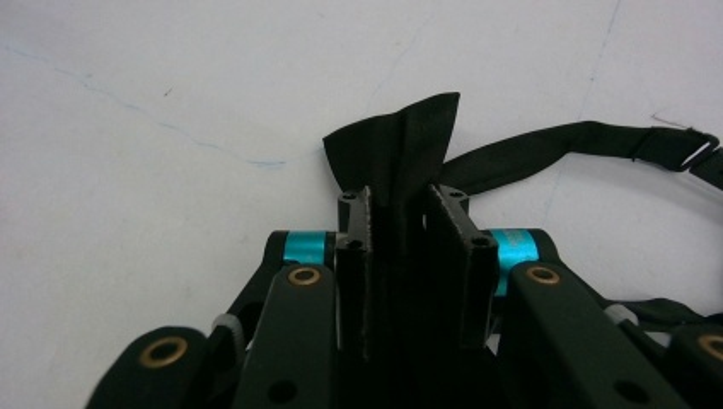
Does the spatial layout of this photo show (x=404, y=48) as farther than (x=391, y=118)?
Yes

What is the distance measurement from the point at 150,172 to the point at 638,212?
163mm

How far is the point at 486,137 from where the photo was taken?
0.434ft

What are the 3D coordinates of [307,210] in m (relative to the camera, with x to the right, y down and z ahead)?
(-0.017, 0.002, 0.120)

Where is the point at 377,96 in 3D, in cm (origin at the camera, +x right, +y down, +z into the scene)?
(0.6, -4.2, 14.3)

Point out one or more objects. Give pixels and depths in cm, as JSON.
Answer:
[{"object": "strap", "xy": [565, 140], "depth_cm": 11.4}]

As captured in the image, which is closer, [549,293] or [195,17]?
[549,293]

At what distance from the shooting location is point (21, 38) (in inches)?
6.55

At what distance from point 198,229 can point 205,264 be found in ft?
0.042

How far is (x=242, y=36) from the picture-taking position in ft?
0.533

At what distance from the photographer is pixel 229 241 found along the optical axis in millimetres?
116

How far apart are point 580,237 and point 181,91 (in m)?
0.154

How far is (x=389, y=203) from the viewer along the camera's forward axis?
99 mm

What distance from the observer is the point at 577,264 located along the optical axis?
109 mm

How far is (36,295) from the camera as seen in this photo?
109mm

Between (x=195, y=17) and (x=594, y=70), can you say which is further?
(x=195, y=17)

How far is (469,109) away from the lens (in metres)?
0.139

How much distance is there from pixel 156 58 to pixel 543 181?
0.527 feet
